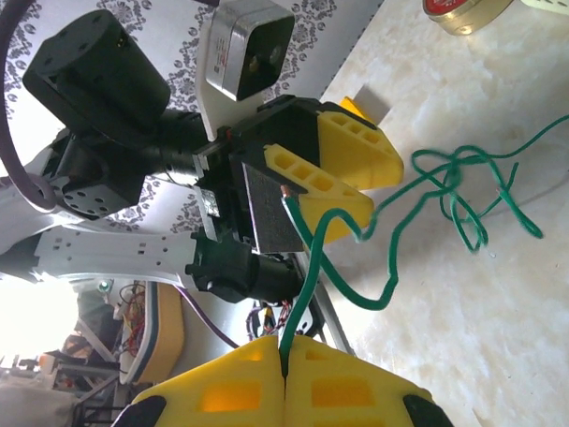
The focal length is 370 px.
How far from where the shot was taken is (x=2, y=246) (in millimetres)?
380

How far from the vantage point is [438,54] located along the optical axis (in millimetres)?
439

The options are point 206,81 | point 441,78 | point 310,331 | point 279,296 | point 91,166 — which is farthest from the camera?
point 279,296

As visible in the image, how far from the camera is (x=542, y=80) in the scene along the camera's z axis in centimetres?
32.0

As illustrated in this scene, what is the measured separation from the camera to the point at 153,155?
10.14 inches

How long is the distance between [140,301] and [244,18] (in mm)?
822

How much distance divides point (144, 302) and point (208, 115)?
0.733 metres

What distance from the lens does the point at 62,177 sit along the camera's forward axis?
266mm

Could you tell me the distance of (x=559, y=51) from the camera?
316 mm

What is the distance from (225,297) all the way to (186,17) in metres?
0.448

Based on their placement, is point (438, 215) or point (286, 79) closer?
point (438, 215)

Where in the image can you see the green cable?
(313, 271)

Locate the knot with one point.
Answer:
[456, 189]

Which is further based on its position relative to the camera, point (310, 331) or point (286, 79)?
point (286, 79)

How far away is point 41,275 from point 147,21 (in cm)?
41.4

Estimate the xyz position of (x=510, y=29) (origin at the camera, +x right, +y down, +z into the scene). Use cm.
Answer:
(22.3, -18.1, 36.5)

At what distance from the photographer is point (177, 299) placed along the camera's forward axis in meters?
0.899

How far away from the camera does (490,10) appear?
37.9cm

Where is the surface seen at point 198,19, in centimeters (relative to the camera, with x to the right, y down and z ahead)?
(-14.0, -31.6, 59.7)
